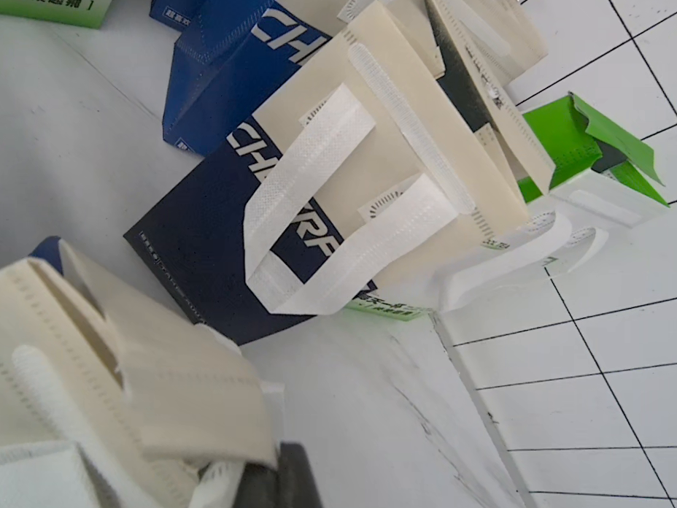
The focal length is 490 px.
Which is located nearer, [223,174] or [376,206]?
[376,206]

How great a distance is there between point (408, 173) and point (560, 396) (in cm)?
45.3

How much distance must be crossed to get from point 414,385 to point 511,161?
1.192 ft

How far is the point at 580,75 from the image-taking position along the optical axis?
0.476 meters

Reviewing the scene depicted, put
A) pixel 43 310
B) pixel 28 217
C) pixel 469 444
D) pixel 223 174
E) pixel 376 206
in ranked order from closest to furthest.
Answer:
1. pixel 43 310
2. pixel 376 206
3. pixel 223 174
4. pixel 28 217
5. pixel 469 444

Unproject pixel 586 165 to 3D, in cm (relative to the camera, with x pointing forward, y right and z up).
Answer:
(33.8, 15.8, 5.6)

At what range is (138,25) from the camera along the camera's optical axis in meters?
0.450

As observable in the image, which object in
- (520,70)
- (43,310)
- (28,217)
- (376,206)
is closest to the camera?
(43,310)

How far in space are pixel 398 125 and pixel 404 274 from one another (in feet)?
0.273

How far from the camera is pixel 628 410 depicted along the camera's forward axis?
56.4 centimetres

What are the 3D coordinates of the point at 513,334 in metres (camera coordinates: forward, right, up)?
(0.611, 0.197, -0.083)

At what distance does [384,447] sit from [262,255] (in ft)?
1.021

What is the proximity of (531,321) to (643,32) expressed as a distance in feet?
0.962

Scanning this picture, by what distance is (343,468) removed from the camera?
18.68 inches

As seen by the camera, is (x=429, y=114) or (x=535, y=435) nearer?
(x=429, y=114)

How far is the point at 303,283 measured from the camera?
285 mm

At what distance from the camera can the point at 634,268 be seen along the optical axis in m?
0.512

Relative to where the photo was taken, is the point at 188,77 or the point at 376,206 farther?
the point at 188,77

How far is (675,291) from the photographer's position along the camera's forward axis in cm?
49.8

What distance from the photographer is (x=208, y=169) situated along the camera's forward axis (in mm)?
302

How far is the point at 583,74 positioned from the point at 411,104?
1.061 feet

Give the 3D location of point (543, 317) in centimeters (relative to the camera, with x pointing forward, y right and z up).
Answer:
(58.3, 21.9, -6.1)

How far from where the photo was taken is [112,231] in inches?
14.96
